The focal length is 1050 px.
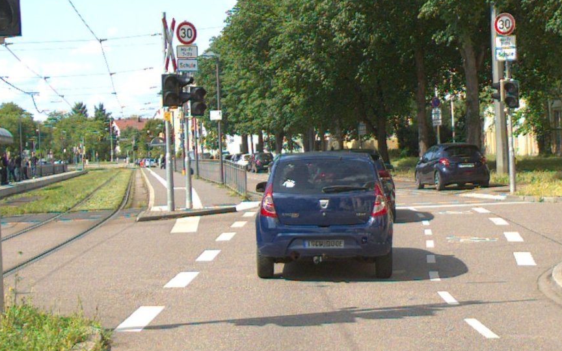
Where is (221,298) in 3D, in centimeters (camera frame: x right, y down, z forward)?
(-63, 125, 1130)

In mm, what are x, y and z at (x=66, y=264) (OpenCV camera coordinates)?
(-3059, 1199, 15189)

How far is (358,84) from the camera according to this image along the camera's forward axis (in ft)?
187

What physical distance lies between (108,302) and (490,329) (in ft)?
13.5

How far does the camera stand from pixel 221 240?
18252 mm

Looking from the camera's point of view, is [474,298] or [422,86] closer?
[474,298]

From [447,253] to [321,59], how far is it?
3355 cm

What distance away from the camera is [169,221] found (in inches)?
931

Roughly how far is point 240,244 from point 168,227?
4.53 metres

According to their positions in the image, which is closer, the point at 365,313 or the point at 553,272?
the point at 365,313

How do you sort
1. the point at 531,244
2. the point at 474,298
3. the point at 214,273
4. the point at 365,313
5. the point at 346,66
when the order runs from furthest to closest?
the point at 346,66 → the point at 531,244 → the point at 214,273 → the point at 474,298 → the point at 365,313

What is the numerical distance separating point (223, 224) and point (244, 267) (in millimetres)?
7897

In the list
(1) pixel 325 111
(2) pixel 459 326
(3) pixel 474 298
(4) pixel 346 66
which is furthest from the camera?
(1) pixel 325 111

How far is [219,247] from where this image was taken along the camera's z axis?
678 inches

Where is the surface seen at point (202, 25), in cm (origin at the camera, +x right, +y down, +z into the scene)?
(-208, -382, 2794)

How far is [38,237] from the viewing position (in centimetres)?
2095

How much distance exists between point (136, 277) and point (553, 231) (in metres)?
8.43

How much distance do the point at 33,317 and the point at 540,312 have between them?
4746 millimetres

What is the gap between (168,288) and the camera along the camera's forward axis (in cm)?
1203

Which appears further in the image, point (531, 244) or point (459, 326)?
point (531, 244)

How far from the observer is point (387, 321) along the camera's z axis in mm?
9603

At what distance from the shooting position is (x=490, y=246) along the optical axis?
16.3m

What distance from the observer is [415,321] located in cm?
962
